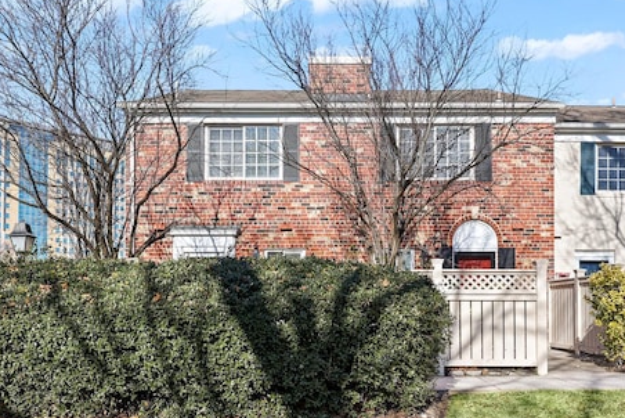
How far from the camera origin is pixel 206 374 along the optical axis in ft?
23.8

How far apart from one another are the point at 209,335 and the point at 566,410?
385 cm

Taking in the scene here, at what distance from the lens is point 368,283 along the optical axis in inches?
302

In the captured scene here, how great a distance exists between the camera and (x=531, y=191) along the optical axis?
16.6m

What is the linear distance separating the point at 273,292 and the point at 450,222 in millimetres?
9705

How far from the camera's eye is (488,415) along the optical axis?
7873 millimetres

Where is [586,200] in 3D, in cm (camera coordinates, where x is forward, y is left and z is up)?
(1877, -684, 22)

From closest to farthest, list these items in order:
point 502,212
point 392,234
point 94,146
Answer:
point 94,146
point 392,234
point 502,212

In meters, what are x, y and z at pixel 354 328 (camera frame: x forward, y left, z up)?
(7.43, -0.41, -1.17)

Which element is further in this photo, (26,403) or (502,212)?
(502,212)

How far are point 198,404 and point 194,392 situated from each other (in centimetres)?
13

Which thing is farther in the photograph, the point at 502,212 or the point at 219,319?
the point at 502,212

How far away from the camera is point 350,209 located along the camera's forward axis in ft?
53.0

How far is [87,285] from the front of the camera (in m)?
7.61

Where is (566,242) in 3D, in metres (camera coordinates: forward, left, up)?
(18.83, -6.34, -0.85)

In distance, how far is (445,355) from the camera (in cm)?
1031

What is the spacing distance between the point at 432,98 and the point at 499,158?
436 cm

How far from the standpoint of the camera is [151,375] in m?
7.29

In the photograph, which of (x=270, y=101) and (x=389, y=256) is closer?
(x=389, y=256)

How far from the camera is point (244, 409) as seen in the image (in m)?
7.28

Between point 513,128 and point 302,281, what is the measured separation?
10098mm

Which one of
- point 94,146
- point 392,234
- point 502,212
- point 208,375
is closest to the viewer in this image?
point 208,375

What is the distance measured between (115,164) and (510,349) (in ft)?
21.4
